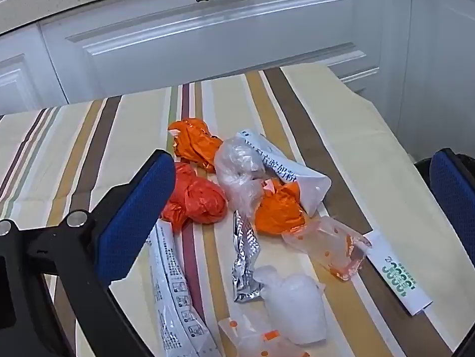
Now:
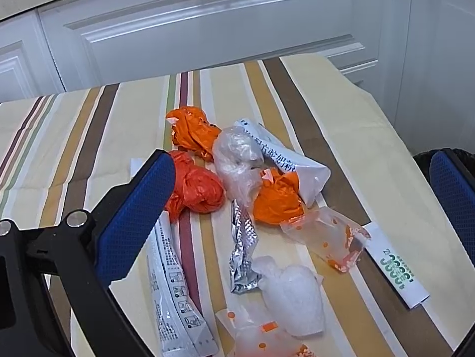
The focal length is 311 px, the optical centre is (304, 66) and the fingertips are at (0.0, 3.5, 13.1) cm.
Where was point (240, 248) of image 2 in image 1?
[242, 258]
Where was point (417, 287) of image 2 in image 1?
[419, 294]
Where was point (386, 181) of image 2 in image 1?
[387, 187]
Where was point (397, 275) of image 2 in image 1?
[399, 282]
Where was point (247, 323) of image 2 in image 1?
[249, 331]
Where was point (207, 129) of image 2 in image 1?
[208, 141]
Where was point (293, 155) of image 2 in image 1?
[294, 165]
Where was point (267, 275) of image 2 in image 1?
[269, 285]
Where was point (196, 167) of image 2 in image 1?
[198, 178]
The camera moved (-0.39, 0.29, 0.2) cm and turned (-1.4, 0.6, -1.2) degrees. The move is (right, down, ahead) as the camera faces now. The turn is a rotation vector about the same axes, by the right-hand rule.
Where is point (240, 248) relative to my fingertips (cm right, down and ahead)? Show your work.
Same point in image 1: (242, 258)
Lens distortion: too large to triangulate
Depth by eye ~ 21.0 cm
Right of the camera ~ -5.0 cm
Down from the camera ~ 14.3 cm
From the fingertips = (right, down, depth) - fingertips = (-5.0, 14.3, 21.0) - (0.0, 3.5, 13.1) = (-5.0, 10.8, 7.9) cm
Between the fingers? no
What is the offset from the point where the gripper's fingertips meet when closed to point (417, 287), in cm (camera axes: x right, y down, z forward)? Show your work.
Same point in image 1: (419, 294)
Lens distortion: too large to triangulate
Depth by eye ~ 17.8 cm
Right of the camera ~ 8.5 cm
Down from the camera ~ 16.6 cm
From the fingertips = (right, down, depth) - fingertips = (8.5, 16.6, 17.8) - (0.0, 3.5, 13.1) = (8.5, 13.1, 4.7) cm
Between the fingers? no
